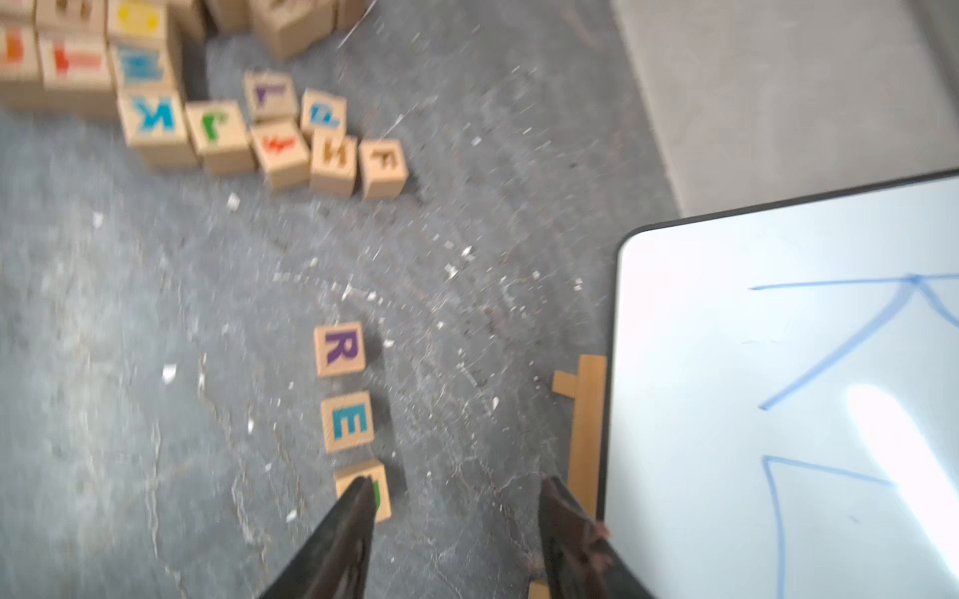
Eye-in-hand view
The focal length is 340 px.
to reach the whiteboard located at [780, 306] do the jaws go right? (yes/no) yes
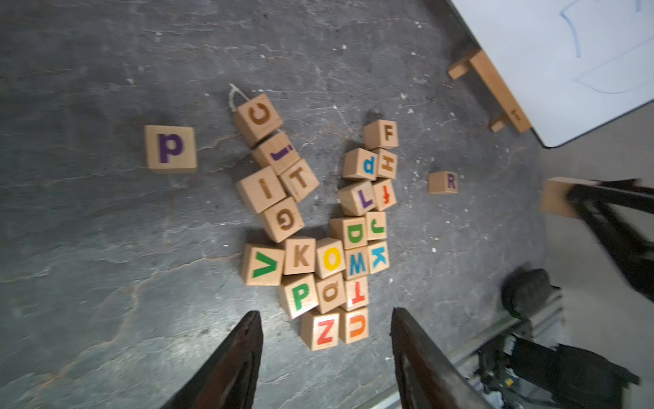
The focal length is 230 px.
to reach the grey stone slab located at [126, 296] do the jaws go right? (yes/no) no
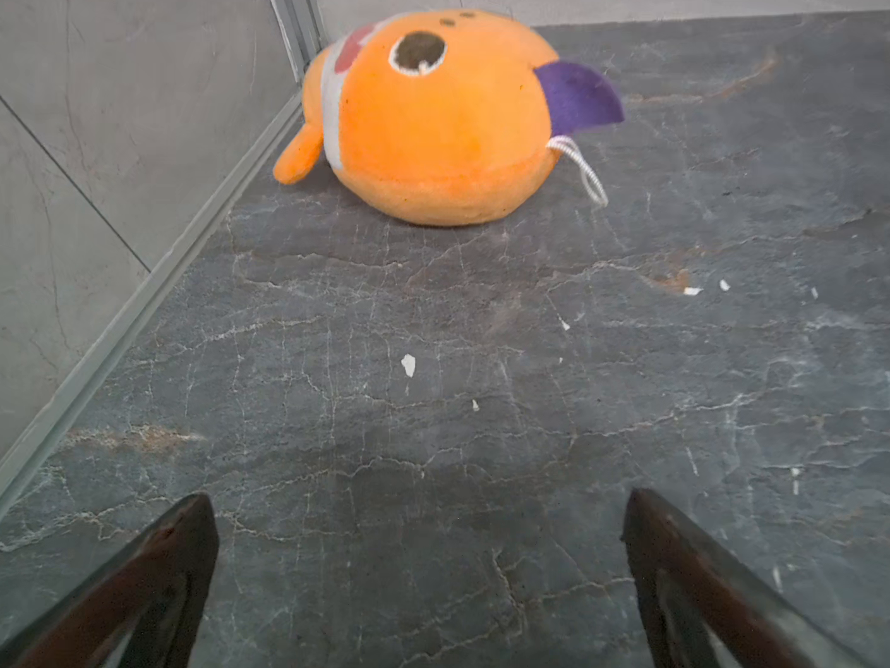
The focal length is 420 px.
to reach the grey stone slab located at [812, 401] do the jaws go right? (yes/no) yes
